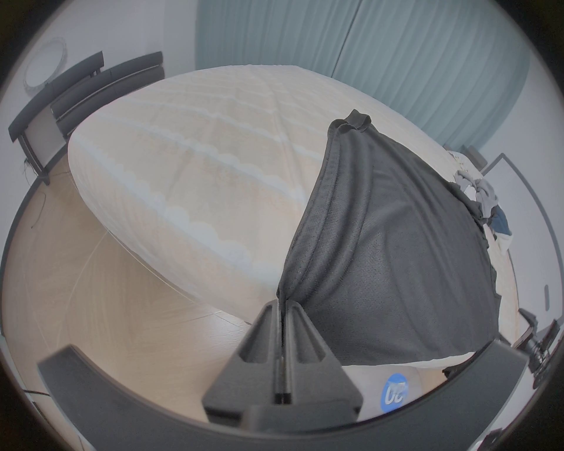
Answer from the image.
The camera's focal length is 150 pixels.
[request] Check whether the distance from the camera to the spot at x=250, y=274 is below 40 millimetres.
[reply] No
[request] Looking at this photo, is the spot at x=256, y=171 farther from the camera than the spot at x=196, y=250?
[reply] Yes
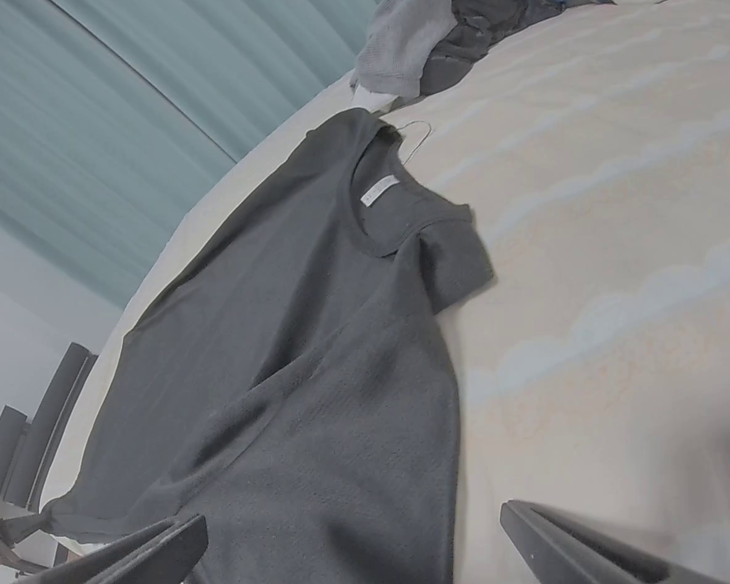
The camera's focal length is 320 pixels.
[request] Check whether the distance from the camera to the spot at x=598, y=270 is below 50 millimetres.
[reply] No
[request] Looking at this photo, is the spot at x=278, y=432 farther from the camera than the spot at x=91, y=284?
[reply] No
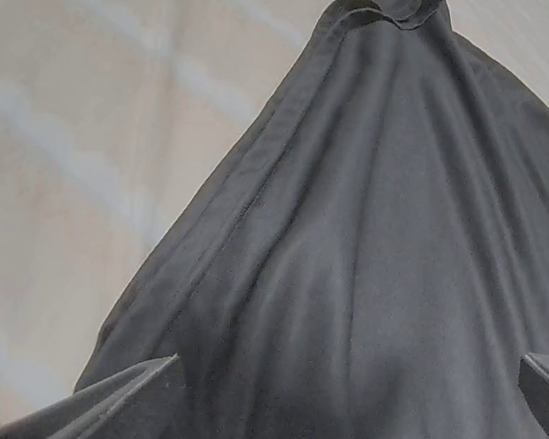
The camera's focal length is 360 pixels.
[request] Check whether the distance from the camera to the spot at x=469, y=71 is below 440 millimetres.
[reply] Yes
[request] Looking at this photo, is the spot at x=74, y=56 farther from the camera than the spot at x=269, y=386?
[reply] Yes
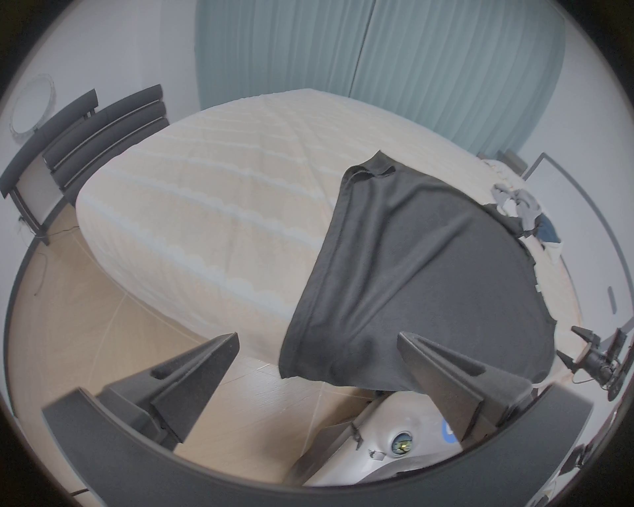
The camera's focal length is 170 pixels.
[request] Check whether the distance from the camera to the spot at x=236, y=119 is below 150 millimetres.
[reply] No
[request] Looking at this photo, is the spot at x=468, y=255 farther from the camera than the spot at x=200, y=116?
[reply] No
